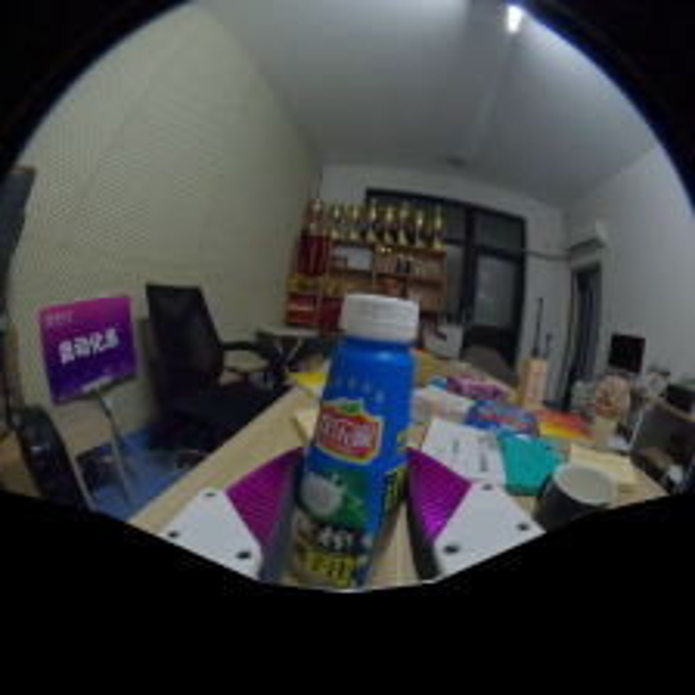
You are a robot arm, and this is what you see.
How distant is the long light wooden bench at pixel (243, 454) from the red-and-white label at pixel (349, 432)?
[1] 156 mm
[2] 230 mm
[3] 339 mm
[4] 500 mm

3

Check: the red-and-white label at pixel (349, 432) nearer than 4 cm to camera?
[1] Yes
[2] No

2

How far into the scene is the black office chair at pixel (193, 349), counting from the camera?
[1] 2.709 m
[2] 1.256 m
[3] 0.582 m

2

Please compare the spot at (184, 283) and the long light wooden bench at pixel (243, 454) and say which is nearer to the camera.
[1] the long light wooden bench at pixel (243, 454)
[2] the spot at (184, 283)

1

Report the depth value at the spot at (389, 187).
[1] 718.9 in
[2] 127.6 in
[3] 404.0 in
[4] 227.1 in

2

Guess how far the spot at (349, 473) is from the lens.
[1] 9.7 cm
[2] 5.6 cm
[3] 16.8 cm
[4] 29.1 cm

1

